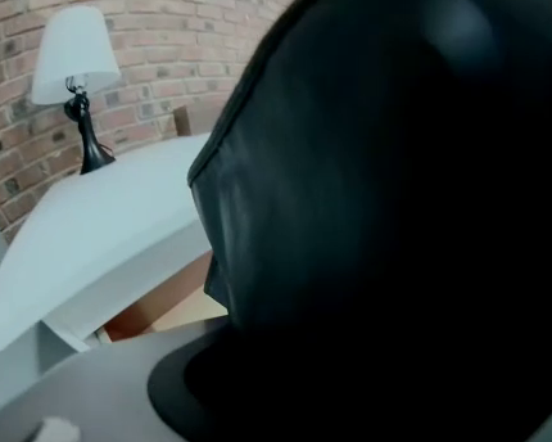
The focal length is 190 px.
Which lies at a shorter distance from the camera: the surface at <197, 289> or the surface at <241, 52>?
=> the surface at <197, 289>
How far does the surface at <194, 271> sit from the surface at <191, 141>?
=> 324 millimeters
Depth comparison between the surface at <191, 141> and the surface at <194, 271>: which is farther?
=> the surface at <191, 141>
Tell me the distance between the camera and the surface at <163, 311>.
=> 296 millimeters
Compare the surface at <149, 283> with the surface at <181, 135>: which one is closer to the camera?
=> the surface at <149, 283>
